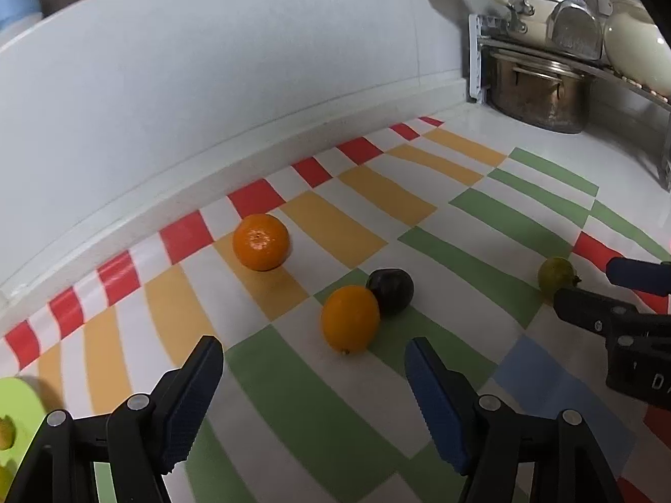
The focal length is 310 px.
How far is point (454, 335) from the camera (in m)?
0.16
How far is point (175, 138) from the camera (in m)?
0.25
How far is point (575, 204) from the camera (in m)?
0.22
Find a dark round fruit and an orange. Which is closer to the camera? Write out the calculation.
Dark round fruit: at (391, 285), depth ~ 17.0 cm
Orange: at (259, 238), depth ~ 20.9 cm
Depths: 17.0 < 20.9
Closer: dark round fruit
